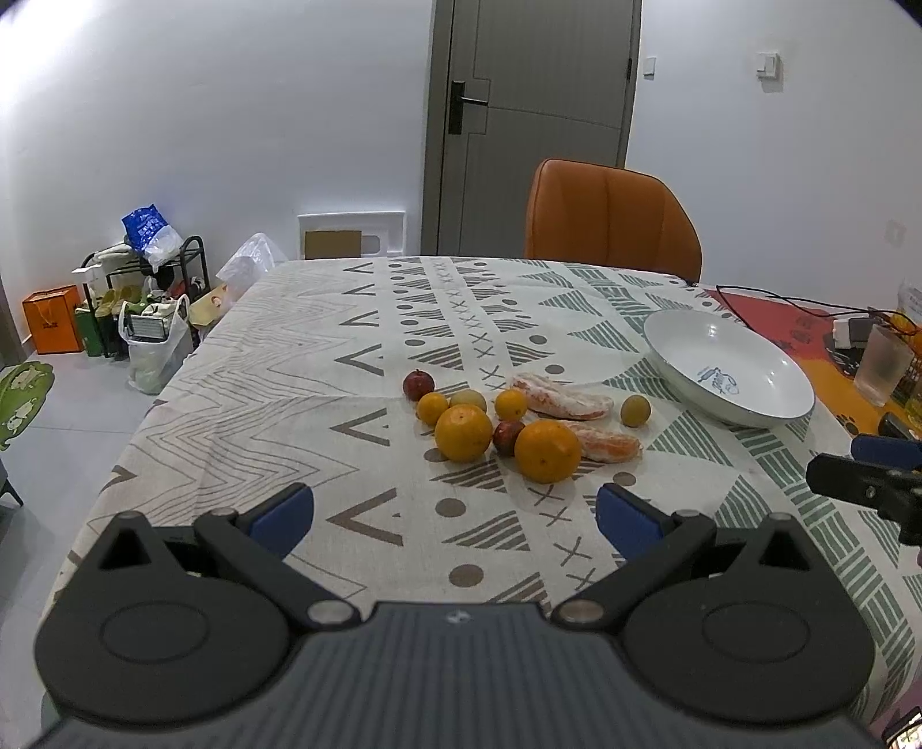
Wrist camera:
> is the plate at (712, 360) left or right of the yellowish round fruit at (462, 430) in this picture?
right
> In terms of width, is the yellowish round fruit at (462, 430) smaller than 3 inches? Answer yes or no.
Yes.
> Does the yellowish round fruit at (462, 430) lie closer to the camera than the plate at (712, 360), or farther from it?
closer
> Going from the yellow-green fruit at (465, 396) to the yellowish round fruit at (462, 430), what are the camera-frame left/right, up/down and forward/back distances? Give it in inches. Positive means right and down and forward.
(-0.1, 0.8, -1.6)
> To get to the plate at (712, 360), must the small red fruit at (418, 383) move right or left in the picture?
right
